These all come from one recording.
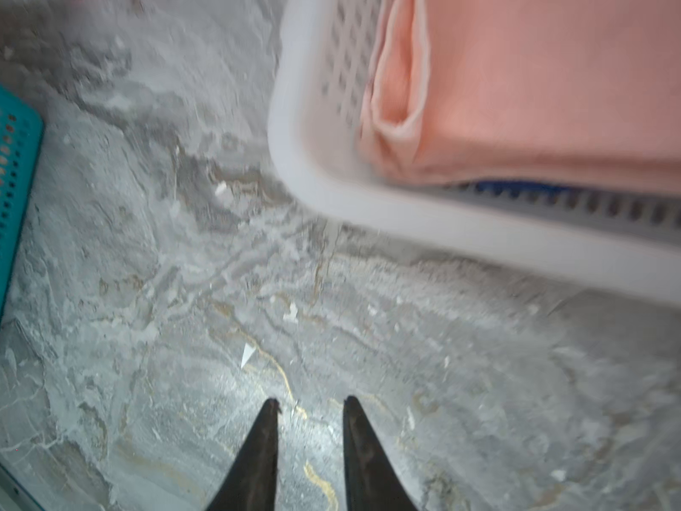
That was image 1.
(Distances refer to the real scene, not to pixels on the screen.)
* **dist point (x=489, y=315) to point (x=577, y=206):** 8 cm.
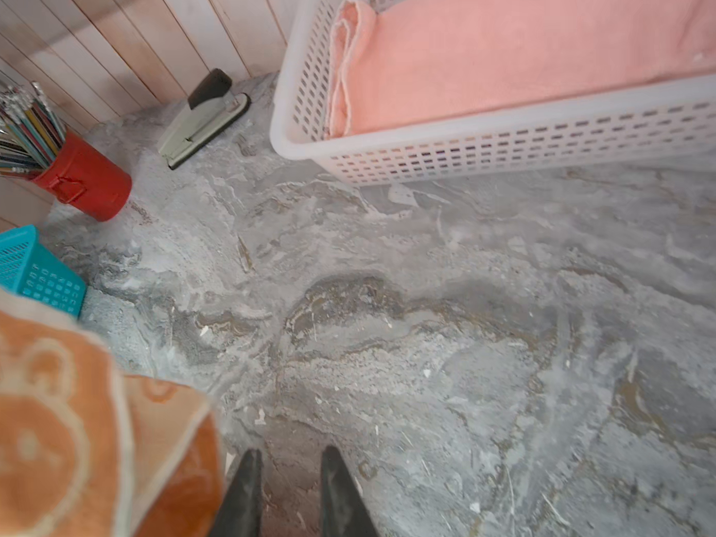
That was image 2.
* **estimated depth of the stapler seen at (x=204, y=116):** 46 cm.
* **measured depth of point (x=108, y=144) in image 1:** 27 cm.
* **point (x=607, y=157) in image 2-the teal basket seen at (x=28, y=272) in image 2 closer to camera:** Point (x=607, y=157) in image 2.
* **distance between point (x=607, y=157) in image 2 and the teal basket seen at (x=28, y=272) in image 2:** 60 cm.
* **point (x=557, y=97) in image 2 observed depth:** 30 cm.
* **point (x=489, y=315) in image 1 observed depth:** 19 cm.
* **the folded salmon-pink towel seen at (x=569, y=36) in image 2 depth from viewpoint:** 31 cm.
